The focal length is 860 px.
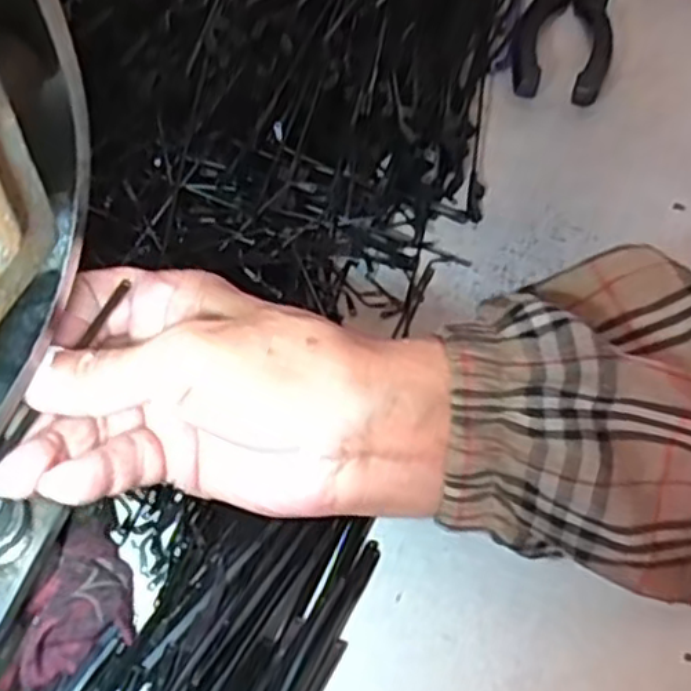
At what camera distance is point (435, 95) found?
416 millimetres

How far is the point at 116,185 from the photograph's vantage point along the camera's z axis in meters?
0.38

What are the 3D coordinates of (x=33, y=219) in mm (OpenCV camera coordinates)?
(-71, -29, 193)

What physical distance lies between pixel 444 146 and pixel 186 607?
0.24 metres

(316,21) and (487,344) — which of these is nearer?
(487,344)

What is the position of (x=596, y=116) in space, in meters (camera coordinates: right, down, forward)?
(0.129, -0.118, 0.447)

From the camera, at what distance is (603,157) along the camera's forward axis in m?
0.43

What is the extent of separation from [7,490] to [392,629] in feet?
0.45

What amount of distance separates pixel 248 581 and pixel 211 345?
0.09 metres

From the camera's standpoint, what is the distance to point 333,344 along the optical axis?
262 mm

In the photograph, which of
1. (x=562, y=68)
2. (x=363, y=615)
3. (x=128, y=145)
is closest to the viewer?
(x=363, y=615)

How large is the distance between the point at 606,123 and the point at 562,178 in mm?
49

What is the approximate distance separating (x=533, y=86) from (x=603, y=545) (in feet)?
0.86

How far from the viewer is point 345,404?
0.844ft

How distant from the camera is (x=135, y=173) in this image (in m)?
0.38

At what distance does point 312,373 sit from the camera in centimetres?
25.8

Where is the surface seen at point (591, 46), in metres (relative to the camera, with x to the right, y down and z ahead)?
(0.135, -0.165, 0.478)

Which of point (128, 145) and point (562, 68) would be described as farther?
point (562, 68)

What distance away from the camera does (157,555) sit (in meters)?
0.31

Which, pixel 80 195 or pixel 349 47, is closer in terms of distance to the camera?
pixel 80 195

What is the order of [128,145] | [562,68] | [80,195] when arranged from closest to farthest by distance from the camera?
[80,195] → [128,145] → [562,68]

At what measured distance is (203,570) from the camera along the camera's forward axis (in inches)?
11.83

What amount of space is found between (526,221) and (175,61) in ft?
0.58
